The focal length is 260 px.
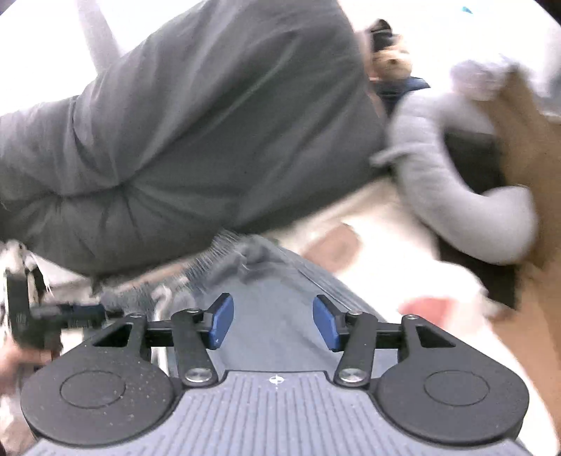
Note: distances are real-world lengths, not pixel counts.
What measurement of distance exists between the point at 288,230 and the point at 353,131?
7.89 inches

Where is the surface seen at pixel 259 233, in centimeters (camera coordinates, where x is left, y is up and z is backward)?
(3.6, 0.7, -46.4)

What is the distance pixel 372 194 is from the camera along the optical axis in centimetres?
40.6

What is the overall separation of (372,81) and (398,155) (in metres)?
0.166

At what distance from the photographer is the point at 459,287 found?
0.292 metres

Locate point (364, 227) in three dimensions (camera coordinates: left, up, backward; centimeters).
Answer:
(-13.3, 1.5, -39.4)

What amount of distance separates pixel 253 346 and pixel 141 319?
27.5 cm

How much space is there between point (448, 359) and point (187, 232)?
0.428 meters

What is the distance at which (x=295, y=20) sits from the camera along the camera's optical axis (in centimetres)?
26.4

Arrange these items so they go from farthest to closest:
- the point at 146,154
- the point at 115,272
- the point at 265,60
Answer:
the point at 115,272, the point at 146,154, the point at 265,60

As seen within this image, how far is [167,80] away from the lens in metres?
0.300

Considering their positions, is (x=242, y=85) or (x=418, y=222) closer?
(x=242, y=85)

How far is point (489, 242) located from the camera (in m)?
0.283

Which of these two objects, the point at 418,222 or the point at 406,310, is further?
the point at 418,222

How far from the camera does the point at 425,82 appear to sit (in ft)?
1.192

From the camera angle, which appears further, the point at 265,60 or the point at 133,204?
the point at 133,204

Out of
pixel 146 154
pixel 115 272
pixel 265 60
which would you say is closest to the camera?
pixel 265 60

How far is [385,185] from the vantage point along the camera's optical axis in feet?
1.325

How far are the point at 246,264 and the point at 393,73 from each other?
41.6cm

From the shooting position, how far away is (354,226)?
40.0 centimetres

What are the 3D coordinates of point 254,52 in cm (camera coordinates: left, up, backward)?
(3.4, 24.6, -28.2)

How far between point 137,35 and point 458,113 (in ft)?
1.871

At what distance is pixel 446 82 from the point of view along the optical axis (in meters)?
0.338
